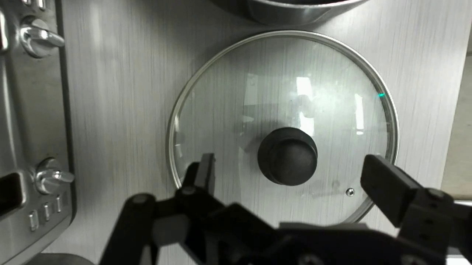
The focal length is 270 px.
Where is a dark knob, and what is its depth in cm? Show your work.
Pixel: (287, 153)
Endpoints: (257, 156), (317, 156)
Size in pixels = 317 - 257 = 60 px
Physical size ≈ 5.8 cm
Distance = focal length × physical size / size in pixels = 270 × 5.8 / 60 = 26.1 cm
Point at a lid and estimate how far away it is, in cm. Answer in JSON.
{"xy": [284, 108], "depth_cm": 30.2}
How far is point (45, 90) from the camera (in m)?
0.252
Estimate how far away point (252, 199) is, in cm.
32.3
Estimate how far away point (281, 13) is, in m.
0.208
